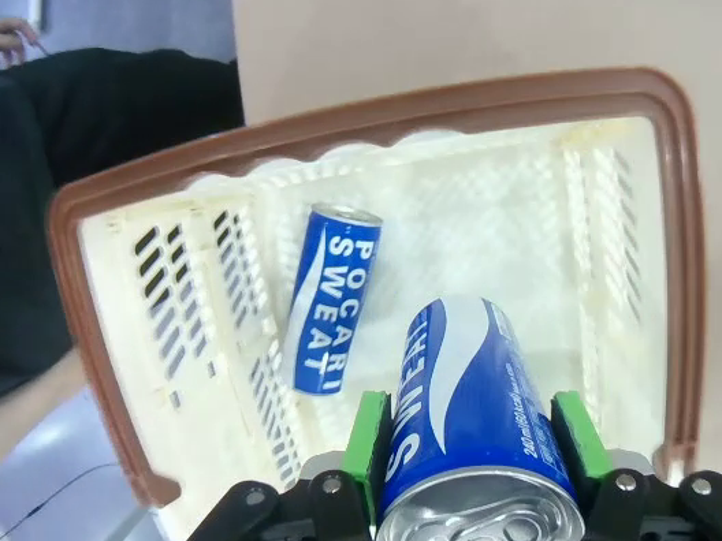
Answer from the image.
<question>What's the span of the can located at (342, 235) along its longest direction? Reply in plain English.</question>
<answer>The object referred to as the can located at (342, 235) is roughly 0.135 m long.</answer>
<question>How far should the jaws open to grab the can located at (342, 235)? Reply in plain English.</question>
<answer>Side to side, the width of the can located at (342, 235) is about 0.046 m.</answer>
